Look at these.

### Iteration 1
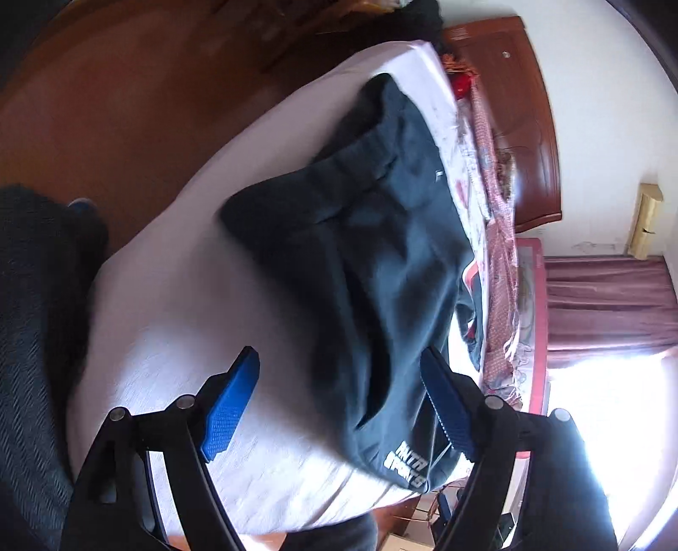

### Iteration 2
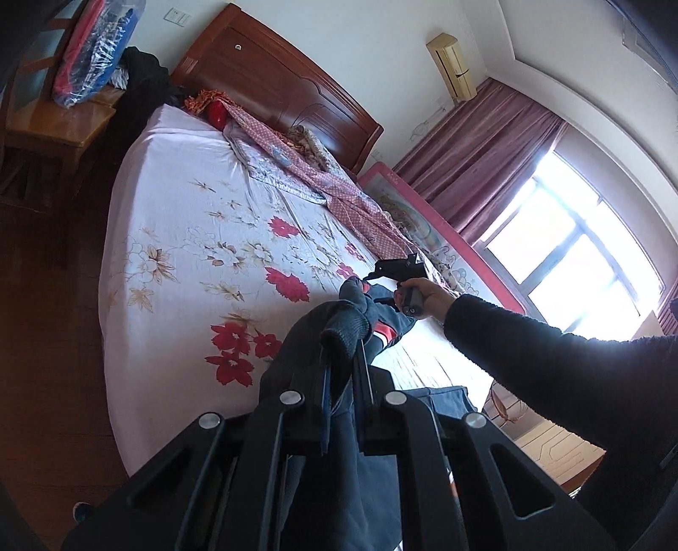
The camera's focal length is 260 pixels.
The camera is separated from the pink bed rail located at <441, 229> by 177 cm.
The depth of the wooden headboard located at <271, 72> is 123 cm.
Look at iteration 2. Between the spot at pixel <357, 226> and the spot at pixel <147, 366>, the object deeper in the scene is the spot at pixel <357, 226>.
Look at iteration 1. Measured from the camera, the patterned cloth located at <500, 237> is 107 cm away.
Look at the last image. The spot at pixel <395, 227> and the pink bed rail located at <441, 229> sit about 64 cm from each other.
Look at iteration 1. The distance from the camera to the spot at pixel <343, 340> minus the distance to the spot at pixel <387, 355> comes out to -2 cm.
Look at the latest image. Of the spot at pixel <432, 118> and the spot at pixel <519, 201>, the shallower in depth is the spot at pixel <519, 201>.
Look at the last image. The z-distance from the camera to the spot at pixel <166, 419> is 18 cm.
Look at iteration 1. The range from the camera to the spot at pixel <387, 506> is 31 cm.
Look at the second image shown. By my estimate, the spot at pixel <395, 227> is 133 cm from the camera.
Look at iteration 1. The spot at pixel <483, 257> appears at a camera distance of 89 cm.
